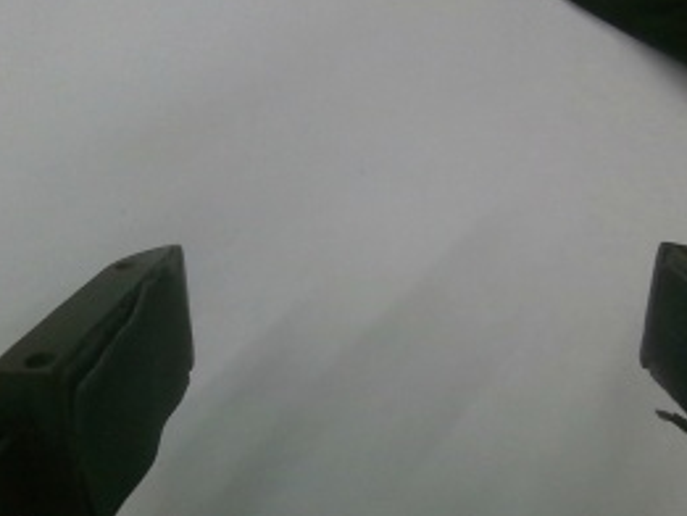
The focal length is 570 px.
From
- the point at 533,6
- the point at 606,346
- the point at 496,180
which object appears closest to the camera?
the point at 606,346

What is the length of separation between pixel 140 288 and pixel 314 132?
9.3cm

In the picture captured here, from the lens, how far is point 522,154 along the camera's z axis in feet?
0.541

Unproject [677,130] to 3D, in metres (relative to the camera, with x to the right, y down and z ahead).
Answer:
(0.105, -0.040, 0.174)

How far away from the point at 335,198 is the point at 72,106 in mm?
78

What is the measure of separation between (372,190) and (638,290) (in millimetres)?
75

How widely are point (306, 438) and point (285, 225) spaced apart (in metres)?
0.053

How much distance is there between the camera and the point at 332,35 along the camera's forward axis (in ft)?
0.592

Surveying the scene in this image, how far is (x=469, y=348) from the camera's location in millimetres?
136

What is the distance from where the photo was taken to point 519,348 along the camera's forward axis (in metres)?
0.137

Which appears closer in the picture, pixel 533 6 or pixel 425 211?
pixel 425 211

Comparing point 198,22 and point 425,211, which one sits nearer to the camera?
point 425,211

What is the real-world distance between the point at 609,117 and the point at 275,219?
0.359 ft

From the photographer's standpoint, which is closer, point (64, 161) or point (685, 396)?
point (685, 396)

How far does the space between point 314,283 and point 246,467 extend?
0.045 meters

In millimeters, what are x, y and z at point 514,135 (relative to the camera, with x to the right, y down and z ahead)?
(51, -37, 168)

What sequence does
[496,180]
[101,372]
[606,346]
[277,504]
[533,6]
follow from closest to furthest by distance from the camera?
[101,372] < [277,504] < [606,346] < [496,180] < [533,6]

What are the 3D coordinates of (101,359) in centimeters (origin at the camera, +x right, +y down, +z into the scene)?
(-2.9, 1.2, 7.0)

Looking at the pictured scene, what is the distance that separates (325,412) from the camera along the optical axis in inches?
5.02

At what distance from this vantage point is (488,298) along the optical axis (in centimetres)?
14.3

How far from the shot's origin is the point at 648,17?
0.629 ft

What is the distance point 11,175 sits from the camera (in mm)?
148

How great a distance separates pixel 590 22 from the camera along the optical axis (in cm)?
19.4
